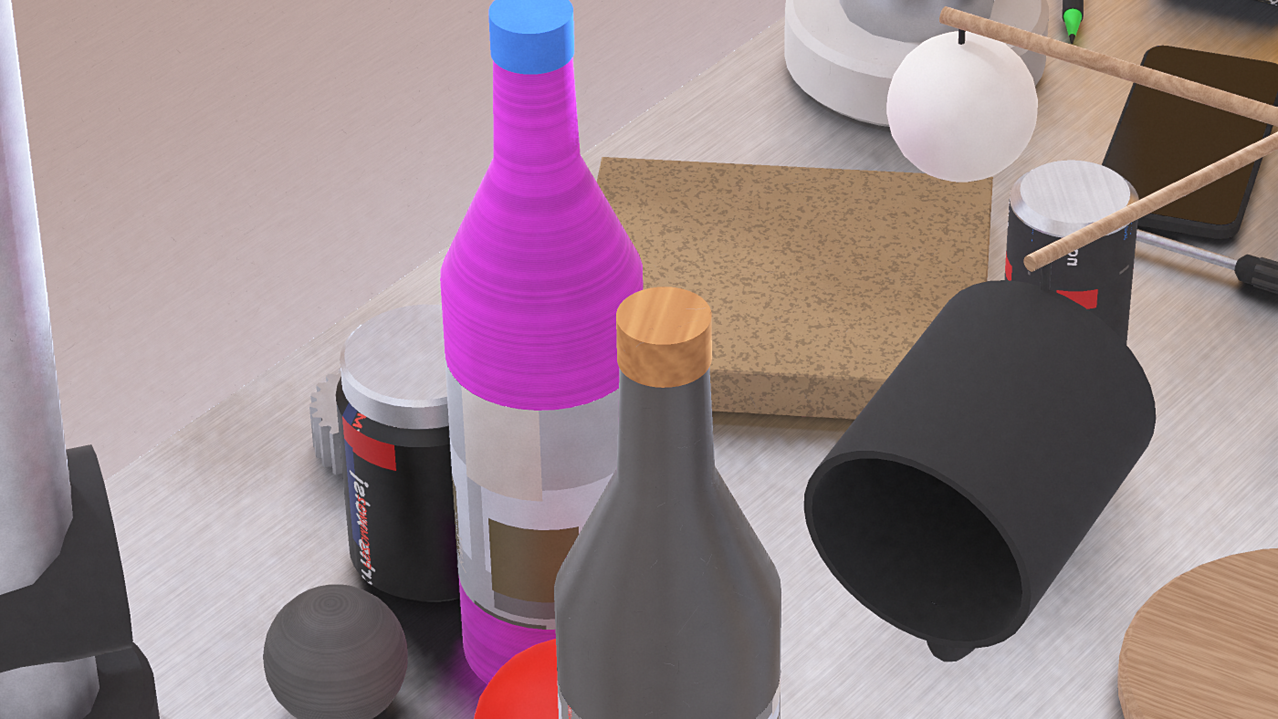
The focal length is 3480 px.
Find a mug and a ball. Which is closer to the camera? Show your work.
Mug: pixel (999, 437), depth ≈ 106.5 cm
Ball: pixel (335, 654), depth ≈ 134.0 cm
Depths: 106.5 < 134.0
Closer to the camera: mug
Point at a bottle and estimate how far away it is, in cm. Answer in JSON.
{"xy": [667, 548], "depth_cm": 111.9}
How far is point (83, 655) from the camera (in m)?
1.305
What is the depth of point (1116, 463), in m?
1.098
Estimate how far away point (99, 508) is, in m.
1.279
